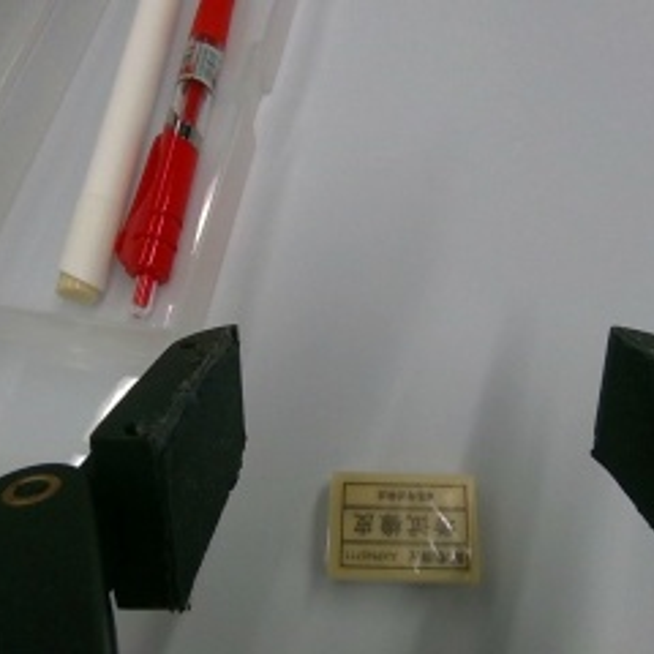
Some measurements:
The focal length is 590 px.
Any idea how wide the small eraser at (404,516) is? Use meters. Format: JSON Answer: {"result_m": 0.022}
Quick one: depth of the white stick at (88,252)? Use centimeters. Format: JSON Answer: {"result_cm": 15.9}
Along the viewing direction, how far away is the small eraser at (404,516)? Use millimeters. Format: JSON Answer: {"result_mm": 127}
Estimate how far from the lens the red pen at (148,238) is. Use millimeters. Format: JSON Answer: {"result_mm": 162}
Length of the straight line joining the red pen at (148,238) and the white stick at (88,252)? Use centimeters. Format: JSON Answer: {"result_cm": 1.6}
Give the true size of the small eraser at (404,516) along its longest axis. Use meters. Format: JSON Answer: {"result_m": 0.031}
